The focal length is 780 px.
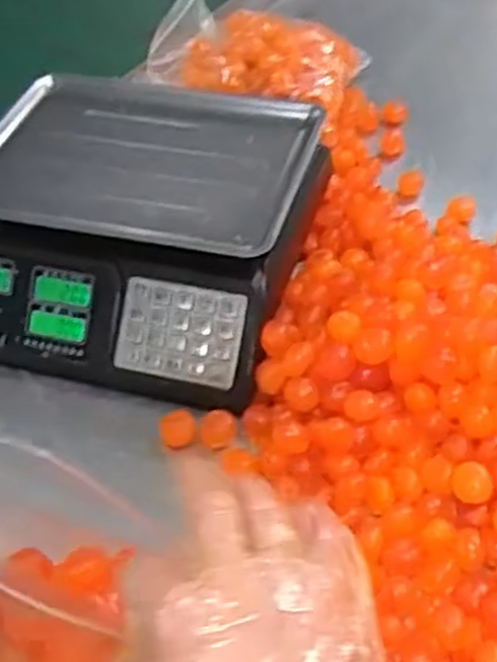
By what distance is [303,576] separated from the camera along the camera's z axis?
0.962 feet

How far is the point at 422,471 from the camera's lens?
2.148 feet

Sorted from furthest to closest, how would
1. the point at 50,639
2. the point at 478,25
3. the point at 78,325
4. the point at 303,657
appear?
the point at 478,25 → the point at 78,325 → the point at 50,639 → the point at 303,657

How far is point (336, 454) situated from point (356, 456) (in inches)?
0.81

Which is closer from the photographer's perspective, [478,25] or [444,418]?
[444,418]

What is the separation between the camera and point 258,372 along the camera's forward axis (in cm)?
70.9

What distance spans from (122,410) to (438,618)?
345 millimetres

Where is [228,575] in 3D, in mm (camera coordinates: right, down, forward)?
(-8, 93, 293)

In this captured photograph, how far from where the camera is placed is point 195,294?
0.717m

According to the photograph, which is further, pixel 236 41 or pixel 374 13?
pixel 374 13

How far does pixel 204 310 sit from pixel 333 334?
12.1 centimetres

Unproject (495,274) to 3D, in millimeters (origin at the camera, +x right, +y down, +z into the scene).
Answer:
(255, -58, 804)

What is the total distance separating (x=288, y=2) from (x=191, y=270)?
0.722 meters

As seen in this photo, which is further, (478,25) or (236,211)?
(478,25)

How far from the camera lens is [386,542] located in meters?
0.602

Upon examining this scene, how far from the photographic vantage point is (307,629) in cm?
27.8

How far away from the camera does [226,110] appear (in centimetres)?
82.0

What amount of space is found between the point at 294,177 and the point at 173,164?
0.412 feet

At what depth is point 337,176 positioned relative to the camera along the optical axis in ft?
2.946

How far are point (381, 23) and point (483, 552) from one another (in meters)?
0.929

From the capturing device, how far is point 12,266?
74.3 cm

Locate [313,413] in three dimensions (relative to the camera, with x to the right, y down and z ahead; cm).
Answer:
(5.7, 7.3, 68.4)

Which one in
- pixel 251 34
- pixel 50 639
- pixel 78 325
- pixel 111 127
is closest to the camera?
pixel 50 639
